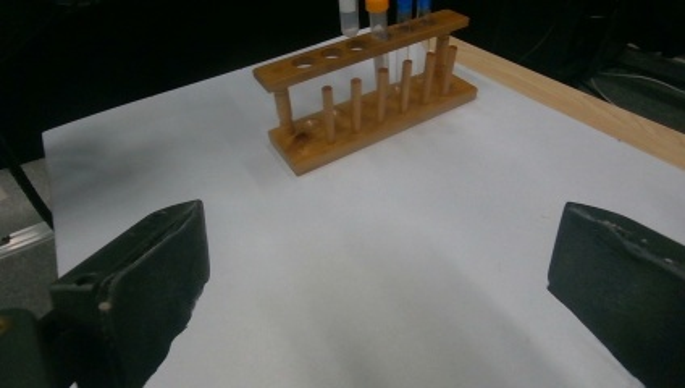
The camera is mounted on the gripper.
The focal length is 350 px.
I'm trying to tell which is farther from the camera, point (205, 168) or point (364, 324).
point (205, 168)
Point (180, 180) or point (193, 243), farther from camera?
point (180, 180)
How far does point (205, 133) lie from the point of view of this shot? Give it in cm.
39.7
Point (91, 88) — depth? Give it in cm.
80.1
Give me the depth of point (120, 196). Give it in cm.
33.2
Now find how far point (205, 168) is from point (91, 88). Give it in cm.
66.2
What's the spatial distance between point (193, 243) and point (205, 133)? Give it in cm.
35.1
